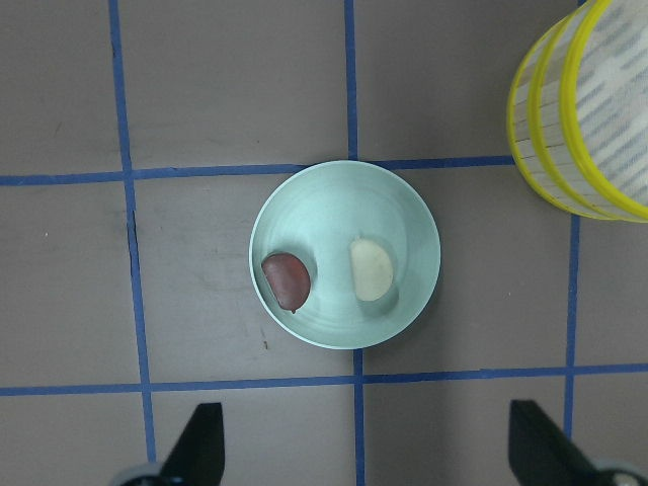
depth of the spot at 83,276
[cm] Answer: Around 51.3 centimeters
What distance is the spot at 168,247 from the camera at in cm? Answer: Around 51.0 centimeters
Camera-to-spot at 62,377 range in cm? Answer: Around 52.7 centimeters
What distance is the spot at 83,367 from the camera at in cm? Answer: Around 52.6 centimeters
Tell me how far into the scene the spot at 115,470 sits, measured from the camera. [cm] Answer: Around 54.2 centimeters
Checking: how far is the spot at 44,152 from my camera right now in cm? Answer: Around 49.6 centimeters
